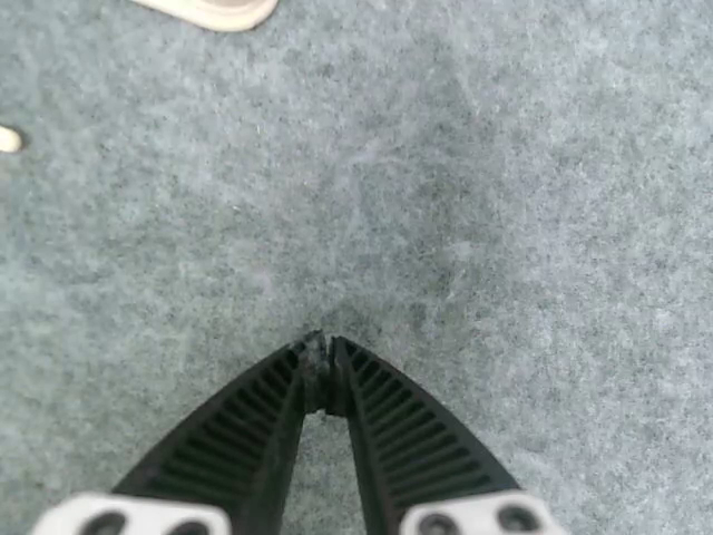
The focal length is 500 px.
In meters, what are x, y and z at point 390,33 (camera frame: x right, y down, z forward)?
(0.007, -0.076, 0.165)

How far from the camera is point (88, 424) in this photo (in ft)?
0.412

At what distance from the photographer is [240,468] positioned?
8.5 cm

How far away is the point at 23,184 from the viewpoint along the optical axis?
0.127 m

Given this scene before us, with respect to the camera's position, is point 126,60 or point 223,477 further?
point 126,60

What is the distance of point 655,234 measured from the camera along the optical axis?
0.634 ft

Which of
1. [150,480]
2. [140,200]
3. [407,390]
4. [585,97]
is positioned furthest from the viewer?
[585,97]

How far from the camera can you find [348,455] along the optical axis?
14.5 cm

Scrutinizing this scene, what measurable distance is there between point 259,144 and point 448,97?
66 millimetres

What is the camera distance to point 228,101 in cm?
14.6

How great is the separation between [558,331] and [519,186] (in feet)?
0.170

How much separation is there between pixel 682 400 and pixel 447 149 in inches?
5.11

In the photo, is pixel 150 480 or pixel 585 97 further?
pixel 585 97

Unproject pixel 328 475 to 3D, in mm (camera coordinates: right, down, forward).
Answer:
(-11, 59, 143)

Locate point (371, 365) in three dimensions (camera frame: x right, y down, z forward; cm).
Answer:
(0.1, 2.3, 11.9)

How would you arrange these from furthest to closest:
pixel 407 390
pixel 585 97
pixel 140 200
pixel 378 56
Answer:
1. pixel 585 97
2. pixel 378 56
3. pixel 140 200
4. pixel 407 390

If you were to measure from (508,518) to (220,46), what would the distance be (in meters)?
0.141

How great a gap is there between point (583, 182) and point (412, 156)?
0.223 ft

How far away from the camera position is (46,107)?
13.0cm

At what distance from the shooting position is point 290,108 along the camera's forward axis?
0.152m

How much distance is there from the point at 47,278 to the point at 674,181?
0.217 m

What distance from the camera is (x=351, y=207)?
0.504ft

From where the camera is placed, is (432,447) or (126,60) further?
(126,60)
